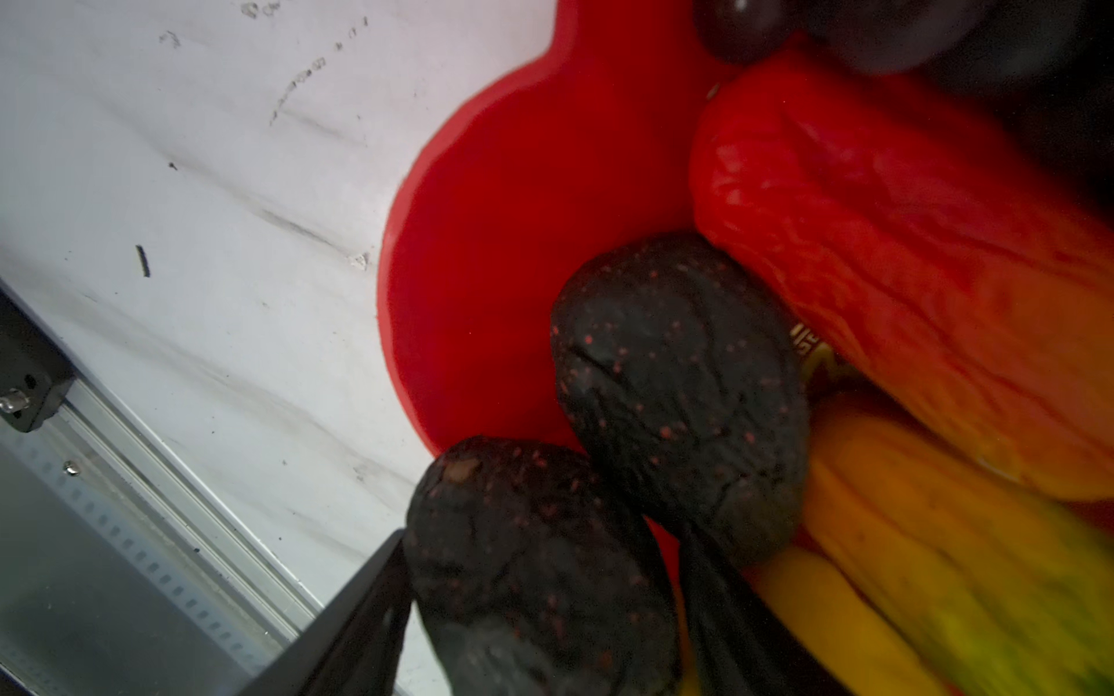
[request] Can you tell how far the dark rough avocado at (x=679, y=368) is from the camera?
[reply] approximately 7.2 cm
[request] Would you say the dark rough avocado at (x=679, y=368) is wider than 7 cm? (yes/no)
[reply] no
